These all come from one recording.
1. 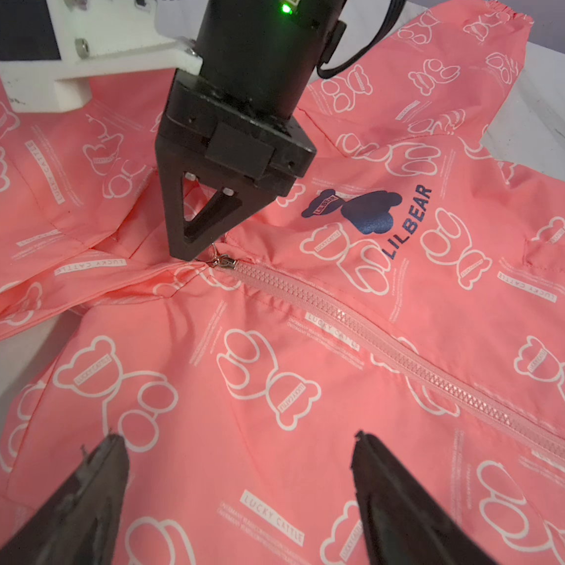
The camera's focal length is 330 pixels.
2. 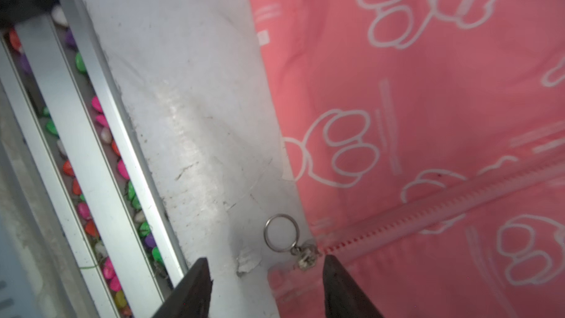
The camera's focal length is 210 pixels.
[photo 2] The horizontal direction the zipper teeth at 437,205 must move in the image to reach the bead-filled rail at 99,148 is left.
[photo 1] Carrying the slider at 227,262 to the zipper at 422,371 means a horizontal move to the right in the frame.
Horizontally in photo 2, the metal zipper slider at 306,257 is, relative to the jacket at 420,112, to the left.
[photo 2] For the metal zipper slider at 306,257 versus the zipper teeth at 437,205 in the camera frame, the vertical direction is down.
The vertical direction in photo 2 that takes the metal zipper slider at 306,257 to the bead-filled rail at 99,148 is up.
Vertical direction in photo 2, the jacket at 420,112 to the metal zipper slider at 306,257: down.
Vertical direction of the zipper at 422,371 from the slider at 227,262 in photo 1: down
